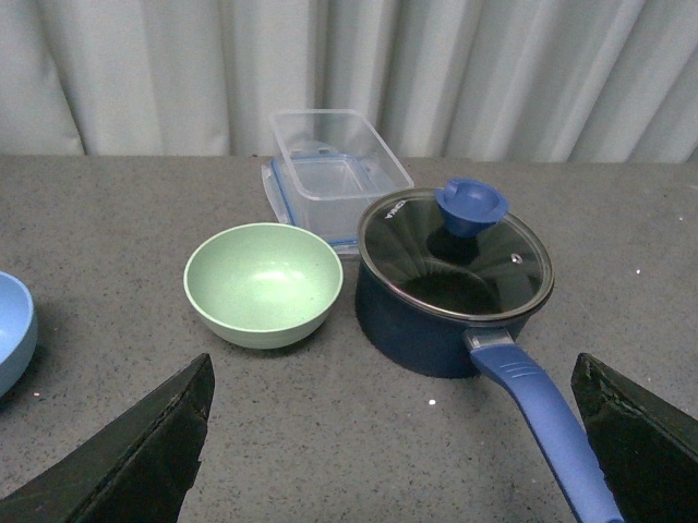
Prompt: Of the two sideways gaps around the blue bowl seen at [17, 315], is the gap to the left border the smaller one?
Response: Yes

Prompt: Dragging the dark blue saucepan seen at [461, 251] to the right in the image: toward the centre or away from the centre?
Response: Away from the centre

